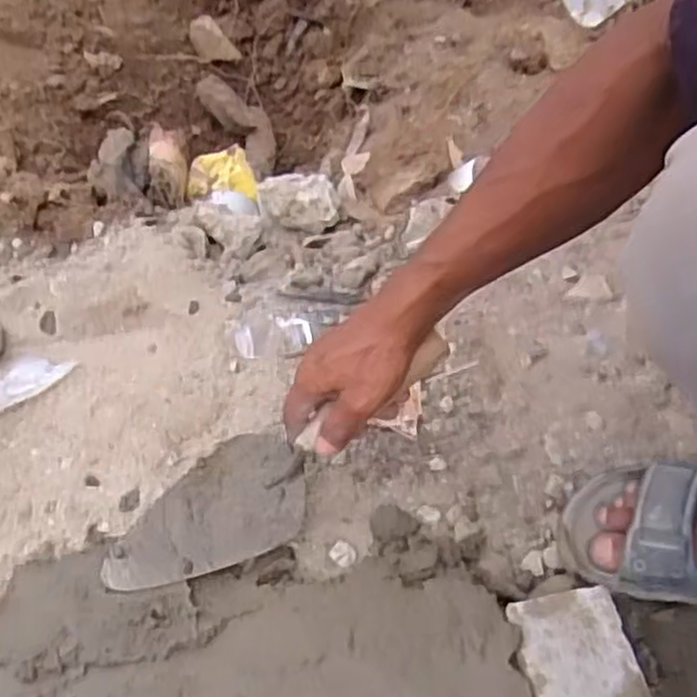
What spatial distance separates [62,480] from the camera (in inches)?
25.43

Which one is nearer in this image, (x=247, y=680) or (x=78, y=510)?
(x=247, y=680)

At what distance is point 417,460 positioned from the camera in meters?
0.661

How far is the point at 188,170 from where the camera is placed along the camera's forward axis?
1061mm

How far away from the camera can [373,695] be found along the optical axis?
1.658ft

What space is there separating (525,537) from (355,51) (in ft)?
2.867

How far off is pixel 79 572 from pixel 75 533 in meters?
0.045

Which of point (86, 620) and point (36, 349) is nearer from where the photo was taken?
point (86, 620)

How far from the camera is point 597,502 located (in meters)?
0.598

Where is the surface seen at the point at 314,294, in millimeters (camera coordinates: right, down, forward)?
(-36, -57, 799)

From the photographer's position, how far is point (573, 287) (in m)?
0.805

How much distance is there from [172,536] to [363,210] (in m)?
0.544

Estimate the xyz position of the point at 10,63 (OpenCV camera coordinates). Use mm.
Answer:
(-497, -418, 1123)

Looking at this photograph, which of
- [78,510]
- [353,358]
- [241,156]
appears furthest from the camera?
[241,156]

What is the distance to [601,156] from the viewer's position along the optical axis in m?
0.426

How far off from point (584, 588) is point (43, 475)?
1.471ft

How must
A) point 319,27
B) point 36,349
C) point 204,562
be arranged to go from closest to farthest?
point 204,562
point 36,349
point 319,27

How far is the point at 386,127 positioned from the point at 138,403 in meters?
0.644

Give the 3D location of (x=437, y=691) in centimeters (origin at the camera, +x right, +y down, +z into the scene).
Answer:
(5.9, 22.8, 50.1)

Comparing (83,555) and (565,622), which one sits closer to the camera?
(565,622)

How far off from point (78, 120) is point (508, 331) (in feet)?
2.302

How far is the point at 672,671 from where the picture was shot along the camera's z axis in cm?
50.3

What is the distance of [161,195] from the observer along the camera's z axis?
3.214 ft
